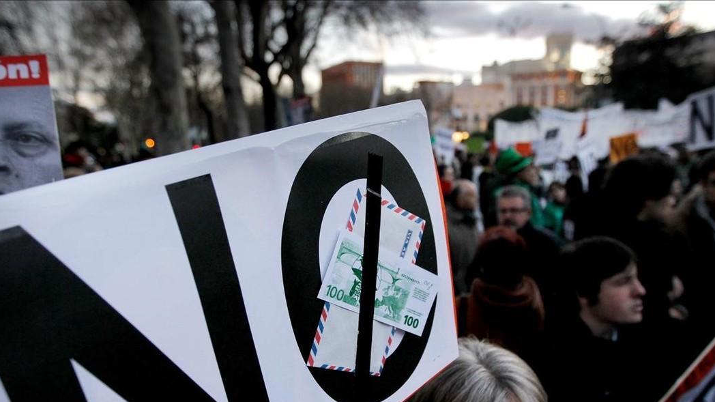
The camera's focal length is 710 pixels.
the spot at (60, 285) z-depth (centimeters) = 70.1
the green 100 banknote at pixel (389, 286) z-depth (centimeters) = 88.2
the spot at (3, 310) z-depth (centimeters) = 67.8
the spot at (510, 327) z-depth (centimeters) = 135.1
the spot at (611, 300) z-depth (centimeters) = 130.5
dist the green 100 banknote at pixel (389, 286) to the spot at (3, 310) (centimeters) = 43.0
